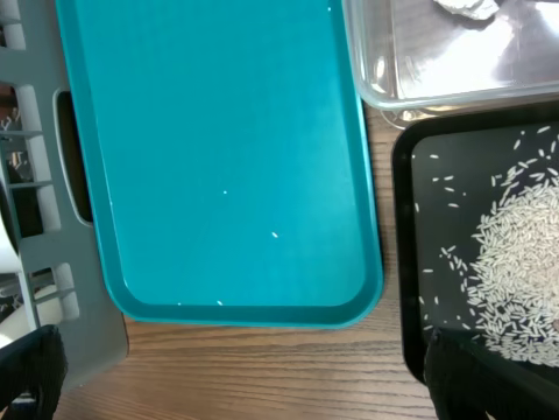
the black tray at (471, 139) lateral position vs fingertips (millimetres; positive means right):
158
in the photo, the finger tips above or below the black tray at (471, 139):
below
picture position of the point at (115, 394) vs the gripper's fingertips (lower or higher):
lower
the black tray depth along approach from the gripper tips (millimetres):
189
